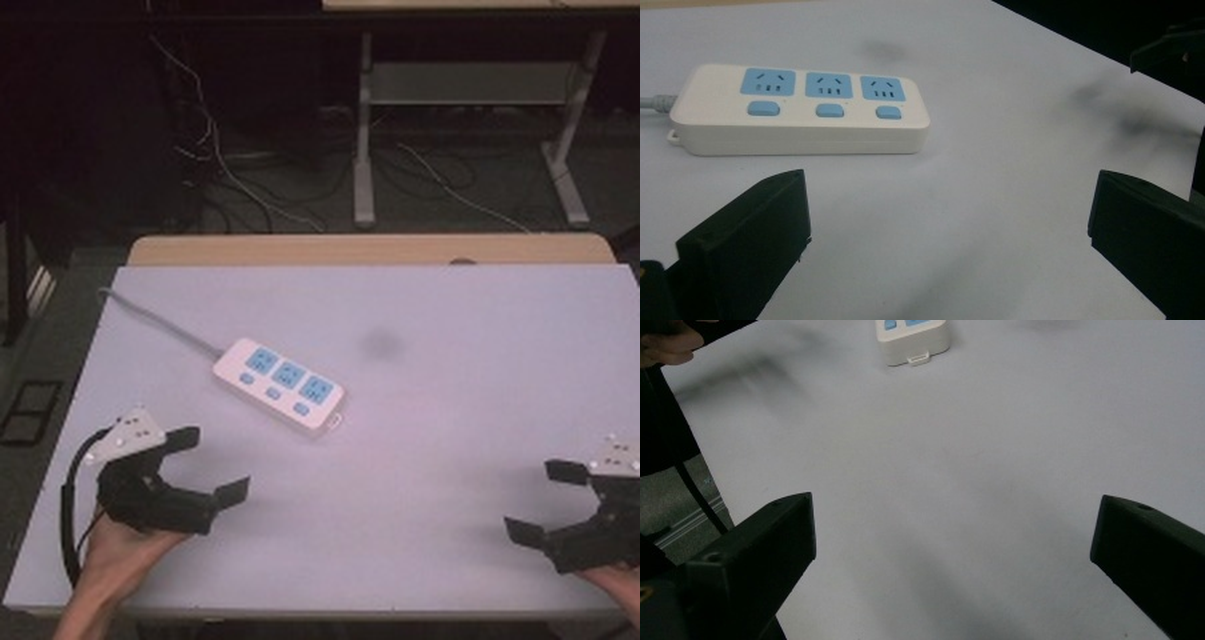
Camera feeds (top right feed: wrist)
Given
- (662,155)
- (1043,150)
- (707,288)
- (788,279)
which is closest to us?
(707,288)

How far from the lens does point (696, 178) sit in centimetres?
17.8

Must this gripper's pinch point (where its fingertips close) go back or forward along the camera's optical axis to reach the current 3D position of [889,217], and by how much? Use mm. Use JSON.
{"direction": "forward", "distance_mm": 77}

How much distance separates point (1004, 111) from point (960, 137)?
0.258 feet

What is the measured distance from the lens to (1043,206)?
0.229 metres

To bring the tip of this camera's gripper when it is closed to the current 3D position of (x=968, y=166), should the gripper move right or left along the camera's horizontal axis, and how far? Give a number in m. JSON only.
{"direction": "right", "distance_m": 0.028}

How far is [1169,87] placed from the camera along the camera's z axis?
0.480m

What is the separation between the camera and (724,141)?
18.3 cm

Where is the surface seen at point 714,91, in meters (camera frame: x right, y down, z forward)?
(-0.140, -0.046, 0.192)

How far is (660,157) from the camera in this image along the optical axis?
183 mm

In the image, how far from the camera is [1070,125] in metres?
0.327

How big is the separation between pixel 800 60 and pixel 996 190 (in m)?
0.231

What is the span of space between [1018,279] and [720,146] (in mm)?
207

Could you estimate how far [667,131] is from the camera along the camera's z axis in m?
0.197

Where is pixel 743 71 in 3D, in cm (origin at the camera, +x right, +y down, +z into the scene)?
(-13.3, -6.6, 21.3)

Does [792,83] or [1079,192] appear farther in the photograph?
[1079,192]

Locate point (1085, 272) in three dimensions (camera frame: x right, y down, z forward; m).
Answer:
(0.111, 0.076, 0.195)

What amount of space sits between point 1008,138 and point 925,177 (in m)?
0.107

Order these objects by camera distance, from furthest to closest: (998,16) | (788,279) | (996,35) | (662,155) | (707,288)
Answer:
(998,16), (996,35), (662,155), (788,279), (707,288)

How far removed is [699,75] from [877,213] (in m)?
0.158

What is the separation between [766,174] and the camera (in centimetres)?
19.1

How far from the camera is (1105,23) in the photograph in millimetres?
601

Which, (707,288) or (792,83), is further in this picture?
(792,83)

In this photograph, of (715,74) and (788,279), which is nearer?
(788,279)

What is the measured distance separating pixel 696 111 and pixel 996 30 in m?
0.446

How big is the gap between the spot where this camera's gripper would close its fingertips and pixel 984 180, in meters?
0.127

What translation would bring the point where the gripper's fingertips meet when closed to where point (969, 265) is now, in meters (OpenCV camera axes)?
(0.020, 0.058, 0.066)
